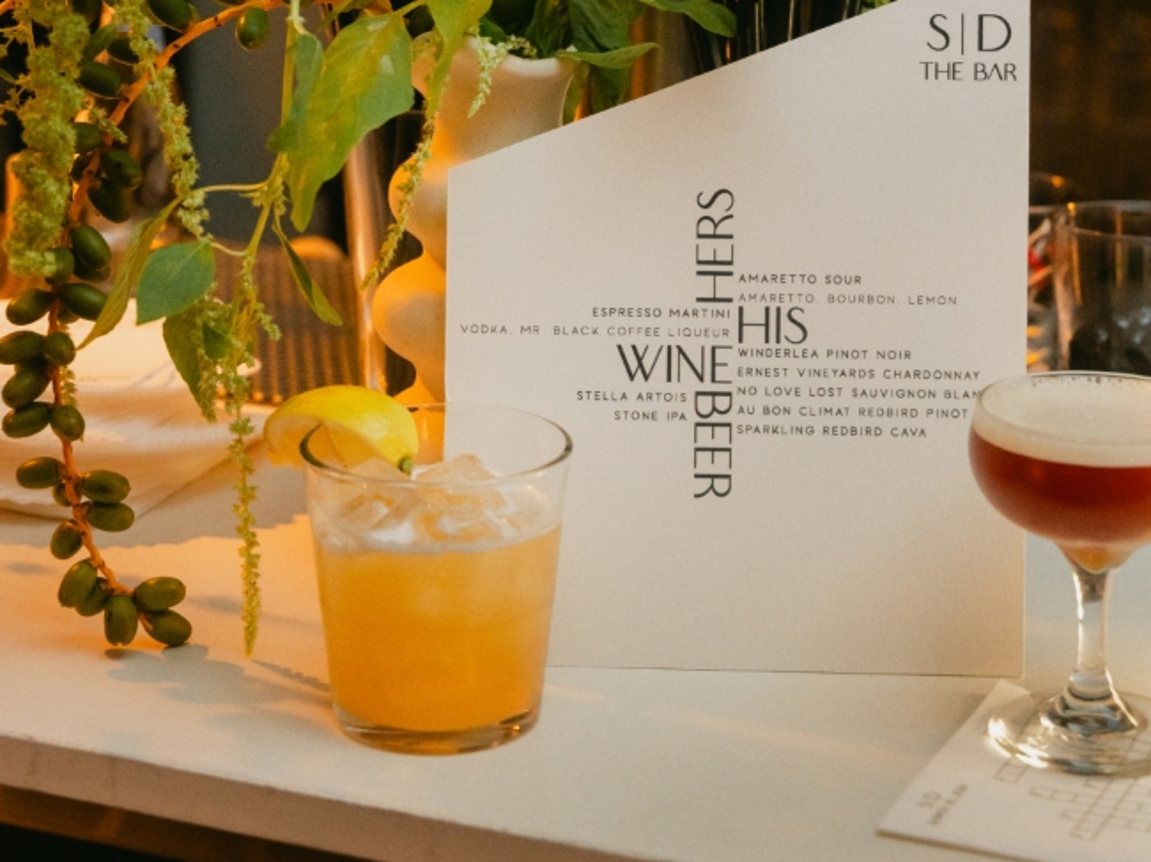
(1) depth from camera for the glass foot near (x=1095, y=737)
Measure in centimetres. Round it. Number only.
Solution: 119
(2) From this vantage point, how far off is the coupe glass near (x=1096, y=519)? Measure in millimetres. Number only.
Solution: 1165
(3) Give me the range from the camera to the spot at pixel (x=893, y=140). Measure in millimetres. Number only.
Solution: 1256
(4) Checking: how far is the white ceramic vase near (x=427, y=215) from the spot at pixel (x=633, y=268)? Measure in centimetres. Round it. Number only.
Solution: 9
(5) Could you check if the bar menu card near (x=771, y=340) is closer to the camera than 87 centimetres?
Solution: Nope.
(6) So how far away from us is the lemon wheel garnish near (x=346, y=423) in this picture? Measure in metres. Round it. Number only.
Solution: 1.25
